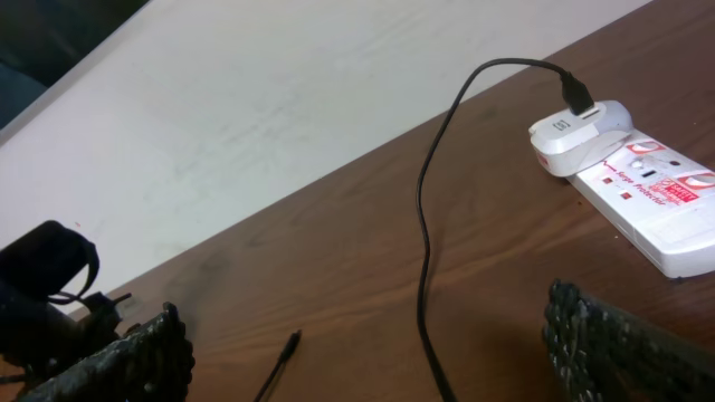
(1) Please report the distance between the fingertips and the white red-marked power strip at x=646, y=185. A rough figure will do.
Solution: 254 mm
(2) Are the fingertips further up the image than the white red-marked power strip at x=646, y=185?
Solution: no
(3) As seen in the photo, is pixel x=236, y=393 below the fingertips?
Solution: yes
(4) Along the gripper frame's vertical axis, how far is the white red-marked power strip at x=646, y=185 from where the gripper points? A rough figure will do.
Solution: down: 22 mm
